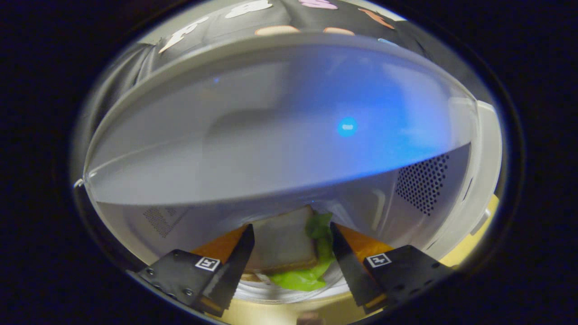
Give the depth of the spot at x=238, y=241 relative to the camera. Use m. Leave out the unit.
0.116
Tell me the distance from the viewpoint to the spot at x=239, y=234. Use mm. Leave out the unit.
129
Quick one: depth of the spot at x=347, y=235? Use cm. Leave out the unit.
11.9
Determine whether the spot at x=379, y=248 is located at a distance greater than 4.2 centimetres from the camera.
Yes.
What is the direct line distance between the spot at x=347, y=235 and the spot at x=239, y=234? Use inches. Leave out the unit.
4.4
